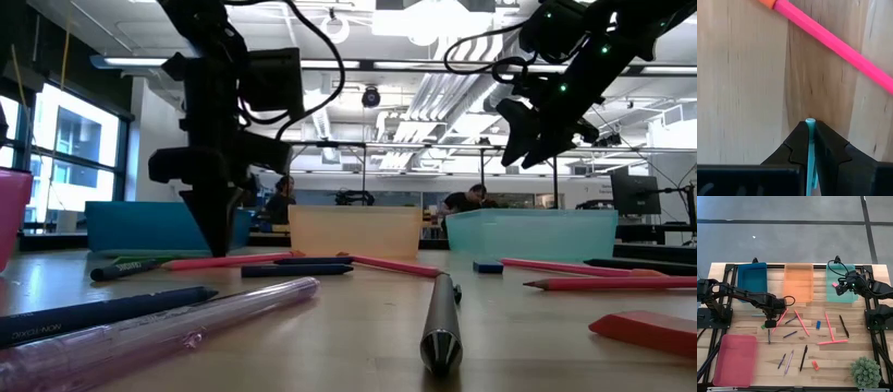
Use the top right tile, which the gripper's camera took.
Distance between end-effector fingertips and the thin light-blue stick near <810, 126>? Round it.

~1 cm

